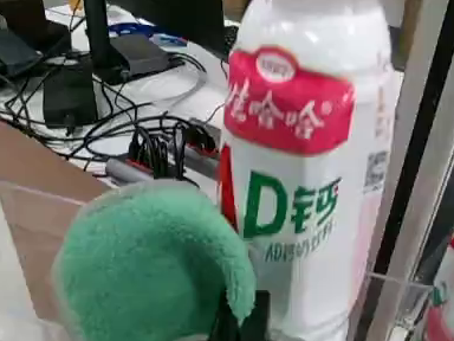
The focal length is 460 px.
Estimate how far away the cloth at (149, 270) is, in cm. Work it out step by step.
Real size ~ 6.3 cm
Edges: (60, 314), (233, 229)
Size in the image = sqrt((233 - 60)**2 + (314 - 229)**2) = 193 px
Distance = focal length * real size / size in the image = 460 * 6.3 / 193 = 15.0 cm
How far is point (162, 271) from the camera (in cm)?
14.7
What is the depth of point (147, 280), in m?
0.15
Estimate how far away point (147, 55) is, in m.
0.94
